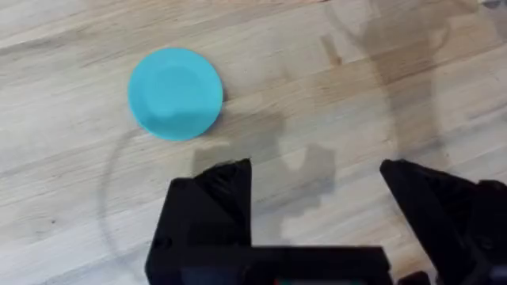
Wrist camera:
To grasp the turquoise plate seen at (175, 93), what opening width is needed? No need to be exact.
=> 12 centimeters
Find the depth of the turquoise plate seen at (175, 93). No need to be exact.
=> 36 centimeters
